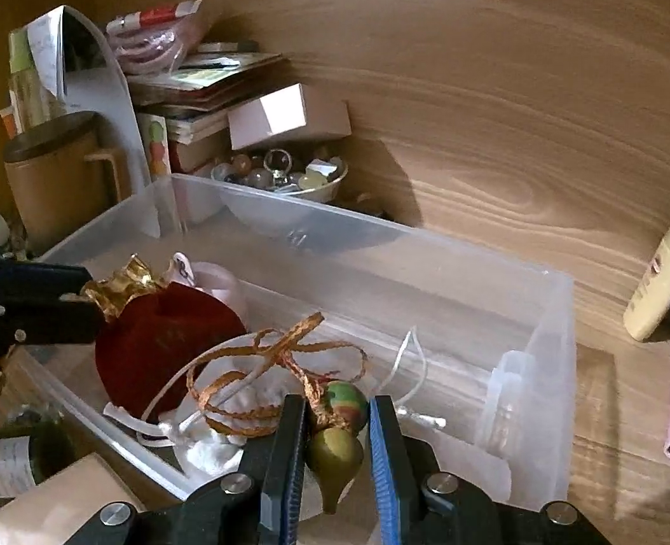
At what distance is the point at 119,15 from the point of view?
34.8cm

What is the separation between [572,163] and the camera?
0.251 metres

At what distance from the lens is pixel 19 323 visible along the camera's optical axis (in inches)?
4.49

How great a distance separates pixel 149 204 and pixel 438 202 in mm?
226

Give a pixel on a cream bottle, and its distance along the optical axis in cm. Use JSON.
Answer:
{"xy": [664, 284], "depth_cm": 20.9}

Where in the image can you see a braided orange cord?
(285, 353)

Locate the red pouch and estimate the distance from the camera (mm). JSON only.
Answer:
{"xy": [162, 335], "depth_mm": 166}

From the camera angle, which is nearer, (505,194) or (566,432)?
(566,432)

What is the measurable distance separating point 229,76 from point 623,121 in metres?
0.288

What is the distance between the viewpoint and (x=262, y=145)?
0.955ft

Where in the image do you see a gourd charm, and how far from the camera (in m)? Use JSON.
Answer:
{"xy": [334, 456], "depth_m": 0.099}

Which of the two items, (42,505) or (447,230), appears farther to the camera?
(447,230)

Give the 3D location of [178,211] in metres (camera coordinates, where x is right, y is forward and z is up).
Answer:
(-0.111, 0.262, 0.045)

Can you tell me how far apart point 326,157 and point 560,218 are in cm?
19.4

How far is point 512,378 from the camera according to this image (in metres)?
0.190

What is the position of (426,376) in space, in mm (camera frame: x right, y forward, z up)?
(52, 214, -58)

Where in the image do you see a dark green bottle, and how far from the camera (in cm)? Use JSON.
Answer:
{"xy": [9, 456], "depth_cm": 11.3}

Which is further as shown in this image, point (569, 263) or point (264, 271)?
point (569, 263)

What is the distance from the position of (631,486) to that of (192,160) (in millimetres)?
376

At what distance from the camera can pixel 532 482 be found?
0.329 feet

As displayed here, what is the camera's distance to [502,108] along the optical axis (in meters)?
0.258

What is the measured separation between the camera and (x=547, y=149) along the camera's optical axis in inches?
10.09
